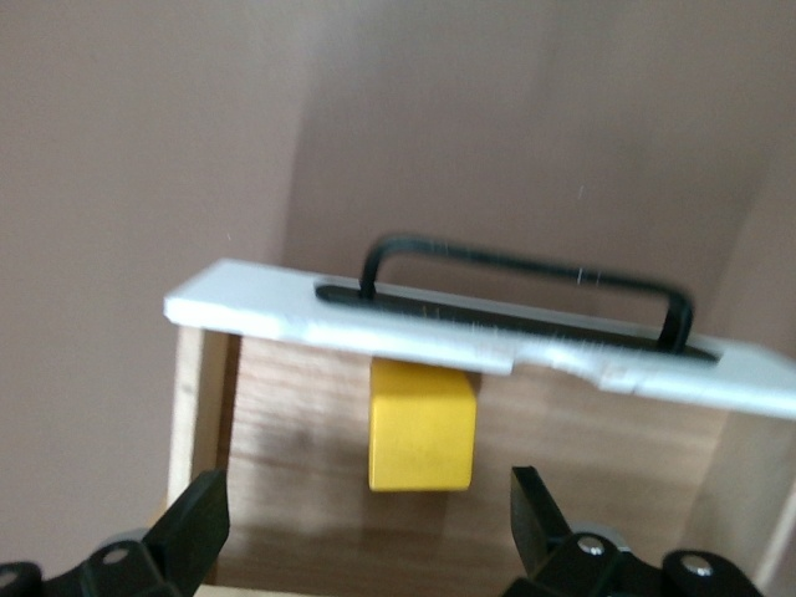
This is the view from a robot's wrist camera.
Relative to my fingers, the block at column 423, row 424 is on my right.
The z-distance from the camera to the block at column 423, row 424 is 22.4 centimeters.
